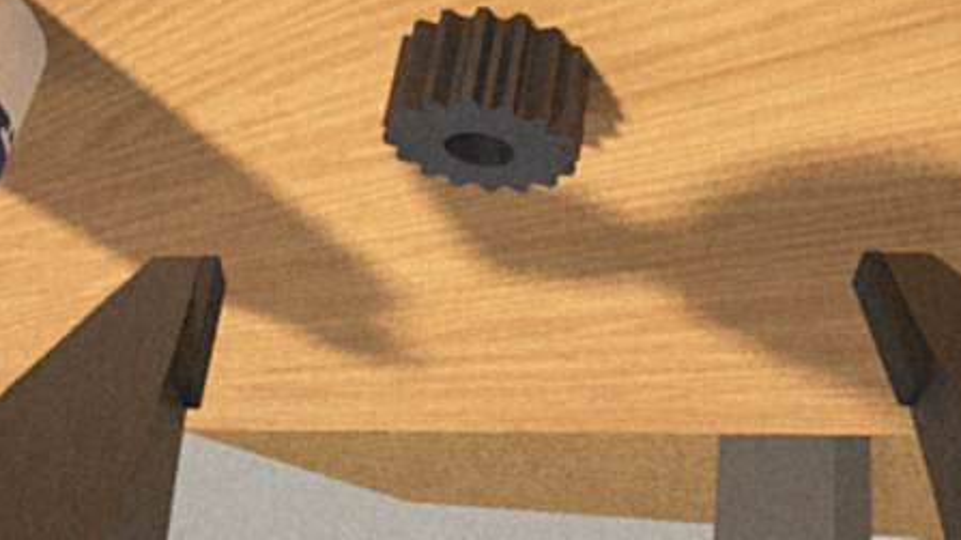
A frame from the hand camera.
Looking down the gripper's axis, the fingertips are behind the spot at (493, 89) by 0.8 inches.
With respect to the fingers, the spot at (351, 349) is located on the left.
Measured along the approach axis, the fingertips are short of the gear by 0.7 inches.
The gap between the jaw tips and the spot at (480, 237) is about 3.3 inches.
